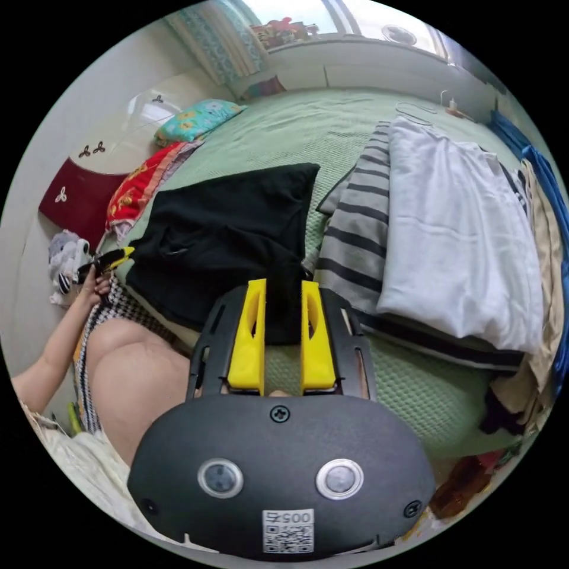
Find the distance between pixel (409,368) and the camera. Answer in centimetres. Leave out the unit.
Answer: 10.7
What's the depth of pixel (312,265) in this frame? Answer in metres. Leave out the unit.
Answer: 0.163
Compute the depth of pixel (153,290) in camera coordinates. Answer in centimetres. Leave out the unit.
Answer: 27.2
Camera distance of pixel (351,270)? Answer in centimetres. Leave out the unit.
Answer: 14.4
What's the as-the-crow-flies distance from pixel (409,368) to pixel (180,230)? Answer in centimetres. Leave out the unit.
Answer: 39.9
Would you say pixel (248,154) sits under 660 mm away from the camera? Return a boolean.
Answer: True
